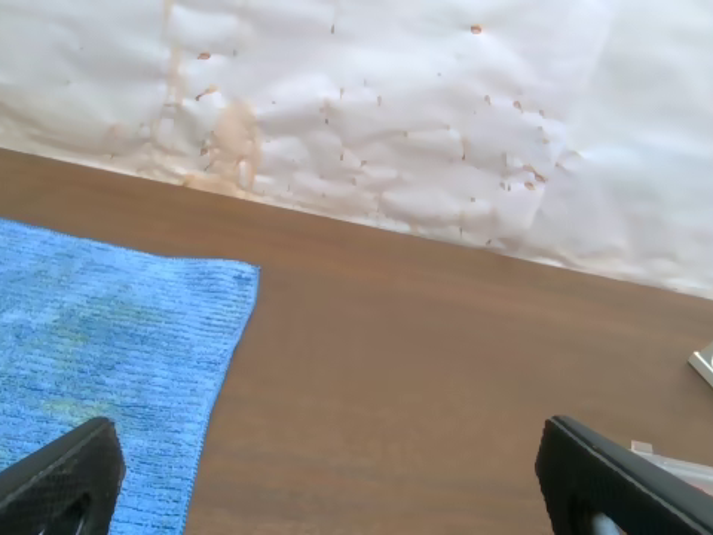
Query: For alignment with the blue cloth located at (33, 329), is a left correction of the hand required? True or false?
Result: true
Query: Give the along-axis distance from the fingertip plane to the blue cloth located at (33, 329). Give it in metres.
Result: 0.201 m
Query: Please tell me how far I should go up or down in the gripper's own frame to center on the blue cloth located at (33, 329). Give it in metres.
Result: down: 0.116 m
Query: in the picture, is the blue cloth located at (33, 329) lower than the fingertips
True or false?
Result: false
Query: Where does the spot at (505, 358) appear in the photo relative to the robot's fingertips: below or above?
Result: above
